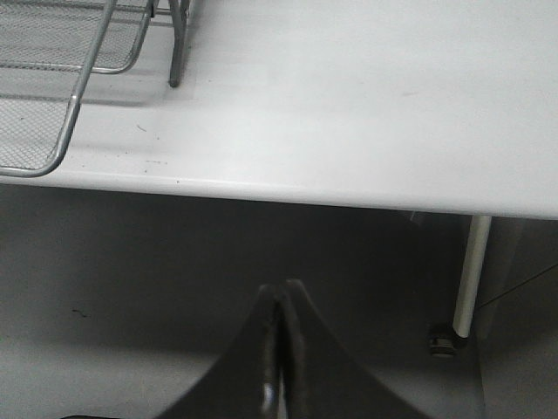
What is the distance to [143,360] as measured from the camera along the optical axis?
1.018 m

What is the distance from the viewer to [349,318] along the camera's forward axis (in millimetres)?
1058

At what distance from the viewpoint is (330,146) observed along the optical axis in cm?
41.7

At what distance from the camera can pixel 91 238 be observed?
1.149 m

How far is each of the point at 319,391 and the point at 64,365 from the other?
44.52 inches

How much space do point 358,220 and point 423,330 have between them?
31.6 centimetres

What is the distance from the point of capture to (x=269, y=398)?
0.211 feet

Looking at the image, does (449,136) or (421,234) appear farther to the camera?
(421,234)

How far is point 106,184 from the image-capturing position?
40.1 cm

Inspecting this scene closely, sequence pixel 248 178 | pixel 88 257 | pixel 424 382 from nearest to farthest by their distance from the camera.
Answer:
pixel 248 178, pixel 424 382, pixel 88 257

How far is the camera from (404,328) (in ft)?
3.420

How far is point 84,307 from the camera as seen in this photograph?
1.073 meters

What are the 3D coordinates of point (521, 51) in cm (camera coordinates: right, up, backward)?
(26.9, 16.2, -47.5)

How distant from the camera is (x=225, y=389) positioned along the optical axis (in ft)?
0.219

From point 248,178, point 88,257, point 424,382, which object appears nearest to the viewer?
point 248,178

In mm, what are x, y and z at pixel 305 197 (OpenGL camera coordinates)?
(27, 2, -396)

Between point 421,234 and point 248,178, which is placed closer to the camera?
point 248,178

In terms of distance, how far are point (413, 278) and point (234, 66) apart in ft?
2.696

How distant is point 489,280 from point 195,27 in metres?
0.745

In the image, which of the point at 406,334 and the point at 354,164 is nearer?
the point at 354,164

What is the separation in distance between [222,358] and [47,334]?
114.8cm

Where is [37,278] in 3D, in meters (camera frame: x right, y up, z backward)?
(-0.611, -0.202, -1.106)
